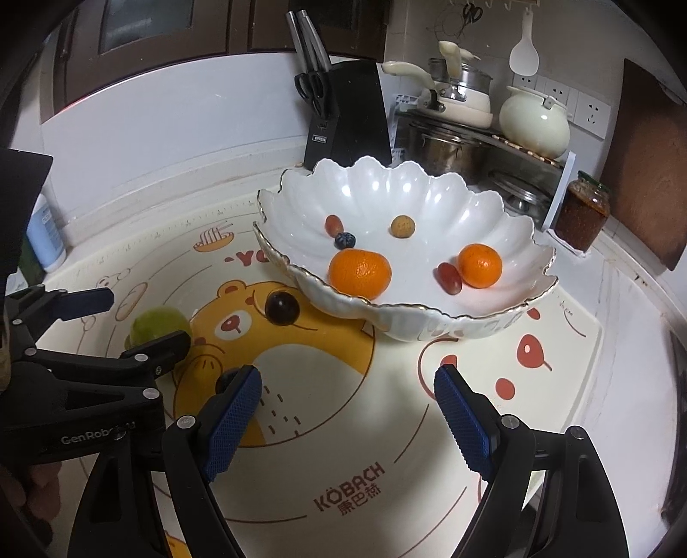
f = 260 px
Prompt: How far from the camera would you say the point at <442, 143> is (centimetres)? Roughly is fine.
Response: 45

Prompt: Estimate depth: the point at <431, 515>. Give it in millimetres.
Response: 109

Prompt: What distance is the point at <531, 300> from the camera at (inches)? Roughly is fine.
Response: 6

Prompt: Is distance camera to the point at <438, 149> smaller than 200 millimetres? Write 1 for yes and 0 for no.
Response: 0

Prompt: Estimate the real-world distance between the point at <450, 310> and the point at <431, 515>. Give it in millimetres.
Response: 164

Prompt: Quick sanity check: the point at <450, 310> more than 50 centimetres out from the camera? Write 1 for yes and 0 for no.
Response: 0

